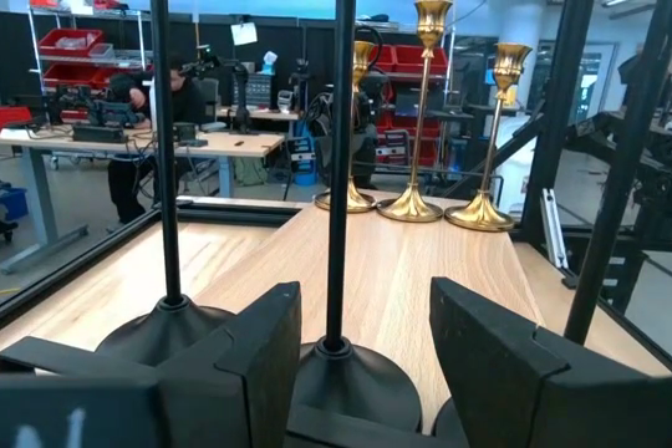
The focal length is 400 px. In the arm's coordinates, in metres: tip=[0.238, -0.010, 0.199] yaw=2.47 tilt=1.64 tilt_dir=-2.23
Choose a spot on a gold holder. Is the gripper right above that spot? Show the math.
Gold holder: at (476, 217)
Where the gripper would land: below the picture
Offset right in the picture ≈ 0.129 m
Offset up in the picture ≈ 0.274 m
Picture right, in the arm's axes = (cos(yaw), sin(yaw)) = (cos(2.47), sin(2.47)) = (-0.783, 0.622)
Picture up, in the arm's axes = (-sin(yaw), cos(yaw)) = (-0.622, -0.783)
Move = offset right × picture right + offset up × picture up = 0.129 × (-0.783, 0.622) + 0.274 × (-0.622, -0.783) = (-0.271, -0.134) m
Target = tip + move = (0.238, -0.010) + (-0.271, -0.134) = (-0.033, -0.144) m
Distance to move = √((-0.271)² + (-0.134)²) = 0.302 m
Lined up (within 0.02 m)? 0.302 ≥ 0.02, so no
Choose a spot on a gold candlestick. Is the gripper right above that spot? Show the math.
Gold candlestick: at (360, 200)
Where the gripper would land: below the picture
Offset right in the picture ≈ 0.020 m
Offset up in the picture ≈ 0.309 m
Picture right, in the arm's axes = (cos(yaw), sin(yaw)) = (cos(2.47), sin(2.47)) = (-0.783, 0.622)
Picture up, in the arm's axes = (-sin(yaw), cos(yaw)) = (-0.622, -0.783)
Move = offset right × picture right + offset up × picture up = 0.020 × (-0.783, 0.622) + 0.309 × (-0.622, -0.783) = (-0.208, -0.230) m
Target = tip + move = (0.238, -0.010) + (-0.208, -0.230) = (0.030, -0.240) m
Distance to move = √((-0.208)² + (-0.230)²) = 0.310 m
Lined up (within 0.02 m)? 0.310 ≥ 0.02, so no
